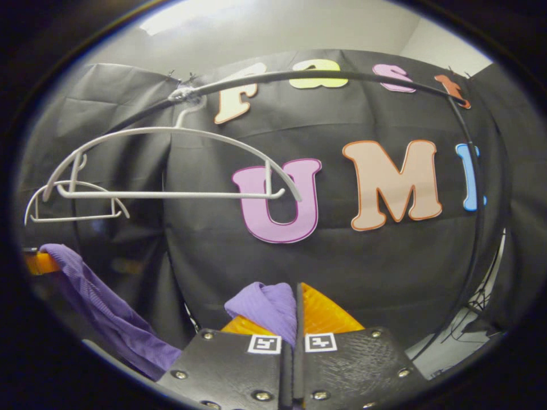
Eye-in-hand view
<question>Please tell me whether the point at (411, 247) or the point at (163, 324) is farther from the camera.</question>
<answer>the point at (163, 324)</answer>
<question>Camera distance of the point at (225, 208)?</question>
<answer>0.62 meters</answer>
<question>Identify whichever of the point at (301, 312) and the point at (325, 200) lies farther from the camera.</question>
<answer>the point at (325, 200)</answer>
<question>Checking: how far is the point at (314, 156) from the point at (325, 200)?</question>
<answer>0.16 meters</answer>
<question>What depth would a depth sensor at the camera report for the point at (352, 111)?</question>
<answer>0.51 meters</answer>
